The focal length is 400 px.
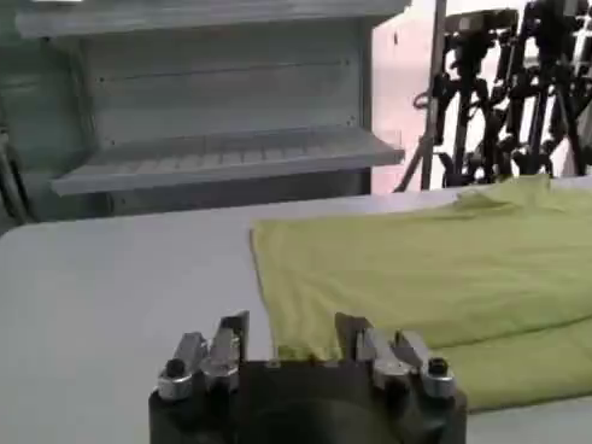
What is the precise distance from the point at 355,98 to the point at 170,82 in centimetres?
60.5

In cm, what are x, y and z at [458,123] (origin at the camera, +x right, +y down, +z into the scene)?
(47.0, -28.5, 118.9)

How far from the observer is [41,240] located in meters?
0.475

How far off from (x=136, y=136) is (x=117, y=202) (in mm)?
230

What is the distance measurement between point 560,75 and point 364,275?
1217mm

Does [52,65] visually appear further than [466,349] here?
Yes

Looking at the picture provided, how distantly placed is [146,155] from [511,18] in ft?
3.343

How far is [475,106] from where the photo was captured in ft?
3.765

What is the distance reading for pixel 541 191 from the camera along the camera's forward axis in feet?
1.832

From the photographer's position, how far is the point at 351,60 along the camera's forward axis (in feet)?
4.285

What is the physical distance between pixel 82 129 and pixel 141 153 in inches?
9.39

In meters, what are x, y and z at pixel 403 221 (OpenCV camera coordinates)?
(0.128, -0.001, 0.488)

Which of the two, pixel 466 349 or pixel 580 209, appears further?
pixel 580 209

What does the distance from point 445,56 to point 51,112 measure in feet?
3.710

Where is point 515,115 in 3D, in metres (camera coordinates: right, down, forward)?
(0.646, -0.315, 1.219)

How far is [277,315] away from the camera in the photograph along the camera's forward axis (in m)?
0.319

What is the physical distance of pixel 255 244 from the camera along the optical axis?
43.9cm

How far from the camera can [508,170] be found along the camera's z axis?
1278 mm

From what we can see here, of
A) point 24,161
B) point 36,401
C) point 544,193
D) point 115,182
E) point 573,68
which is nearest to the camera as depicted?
point 36,401

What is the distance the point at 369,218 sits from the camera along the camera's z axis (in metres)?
0.496

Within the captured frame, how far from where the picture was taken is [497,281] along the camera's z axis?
1.178 feet

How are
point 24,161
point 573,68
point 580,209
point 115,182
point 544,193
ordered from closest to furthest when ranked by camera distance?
point 580,209 < point 544,193 < point 24,161 < point 115,182 < point 573,68

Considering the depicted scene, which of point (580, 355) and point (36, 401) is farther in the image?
point (580, 355)
